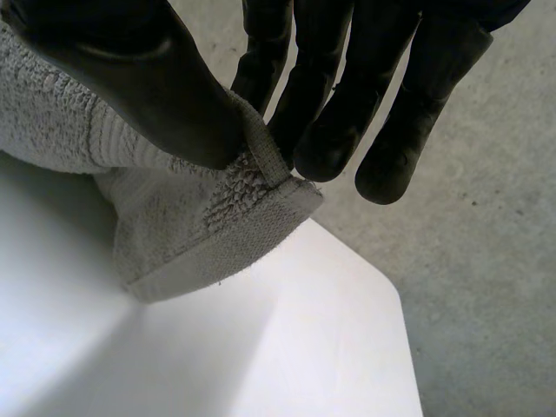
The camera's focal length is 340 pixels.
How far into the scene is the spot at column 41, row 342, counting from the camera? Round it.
0.20 m
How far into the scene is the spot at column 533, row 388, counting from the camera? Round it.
0.68 m
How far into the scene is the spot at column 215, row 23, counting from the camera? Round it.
0.61 m
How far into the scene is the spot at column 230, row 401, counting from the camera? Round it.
0.26 m
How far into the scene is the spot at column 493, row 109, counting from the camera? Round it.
0.55 m
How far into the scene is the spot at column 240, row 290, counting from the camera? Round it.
0.36 m
